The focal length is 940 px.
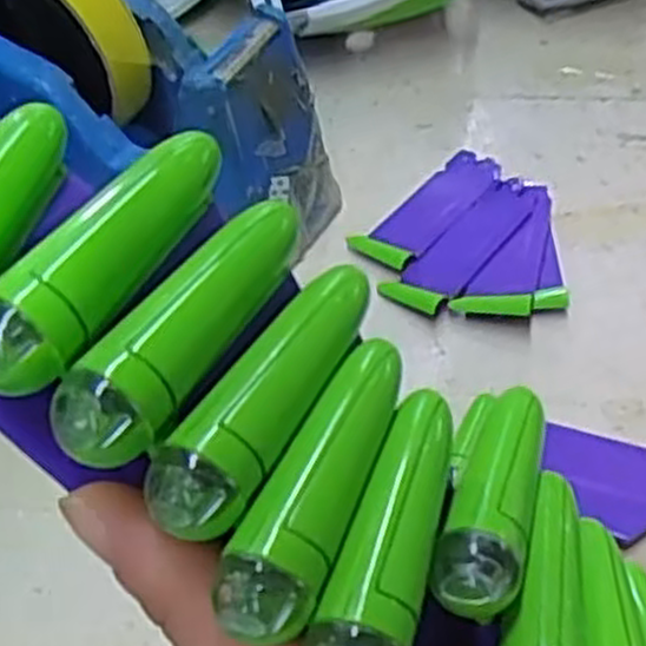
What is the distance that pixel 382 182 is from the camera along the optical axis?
43.1 cm

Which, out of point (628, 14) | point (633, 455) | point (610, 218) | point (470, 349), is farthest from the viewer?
point (628, 14)

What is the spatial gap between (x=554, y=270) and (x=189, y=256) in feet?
0.88

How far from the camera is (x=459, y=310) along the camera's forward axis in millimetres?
367

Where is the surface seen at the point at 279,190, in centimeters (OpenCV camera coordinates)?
(-1.7, -5.1, 37.7)

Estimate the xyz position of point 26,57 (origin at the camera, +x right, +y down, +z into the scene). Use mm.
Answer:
(-111, -98, 364)

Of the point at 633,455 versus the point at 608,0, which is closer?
the point at 633,455

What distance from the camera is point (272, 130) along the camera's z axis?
360 millimetres

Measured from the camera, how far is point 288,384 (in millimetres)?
120

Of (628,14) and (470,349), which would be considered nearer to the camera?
(470,349)

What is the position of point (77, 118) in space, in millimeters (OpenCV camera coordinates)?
(-93, -77, 367)

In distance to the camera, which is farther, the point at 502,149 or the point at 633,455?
the point at 502,149

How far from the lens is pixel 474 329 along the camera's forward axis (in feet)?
1.19

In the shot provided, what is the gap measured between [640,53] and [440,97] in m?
0.10

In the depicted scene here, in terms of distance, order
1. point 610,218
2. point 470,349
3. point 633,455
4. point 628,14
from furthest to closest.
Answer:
point 628,14, point 610,218, point 470,349, point 633,455

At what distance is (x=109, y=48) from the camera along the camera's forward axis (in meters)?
0.36

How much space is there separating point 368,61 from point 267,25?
0.505 feet

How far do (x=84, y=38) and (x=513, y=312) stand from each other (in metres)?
0.19

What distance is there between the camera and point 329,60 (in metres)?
0.49

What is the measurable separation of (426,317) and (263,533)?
26.4 cm

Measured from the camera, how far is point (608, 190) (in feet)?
1.35

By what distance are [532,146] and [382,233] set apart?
0.09 meters

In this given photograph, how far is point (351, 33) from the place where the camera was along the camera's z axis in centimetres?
49.5
